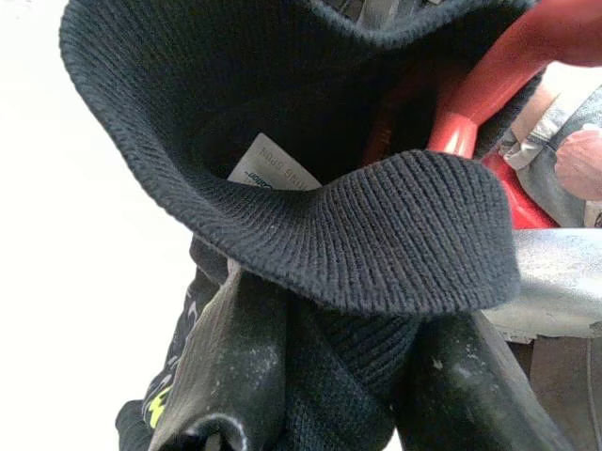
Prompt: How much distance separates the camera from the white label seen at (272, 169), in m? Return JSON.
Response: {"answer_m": 0.100}

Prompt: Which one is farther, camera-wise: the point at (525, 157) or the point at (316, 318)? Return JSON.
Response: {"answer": "point at (525, 157)"}

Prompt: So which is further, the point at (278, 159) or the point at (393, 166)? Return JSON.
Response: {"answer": "point at (278, 159)"}

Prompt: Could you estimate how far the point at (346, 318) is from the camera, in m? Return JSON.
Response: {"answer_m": 0.061}

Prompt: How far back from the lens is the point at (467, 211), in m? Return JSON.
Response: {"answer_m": 0.058}

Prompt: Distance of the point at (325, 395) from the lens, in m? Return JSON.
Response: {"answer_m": 0.060}

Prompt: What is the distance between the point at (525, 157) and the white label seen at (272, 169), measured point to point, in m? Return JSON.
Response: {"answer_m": 0.600}

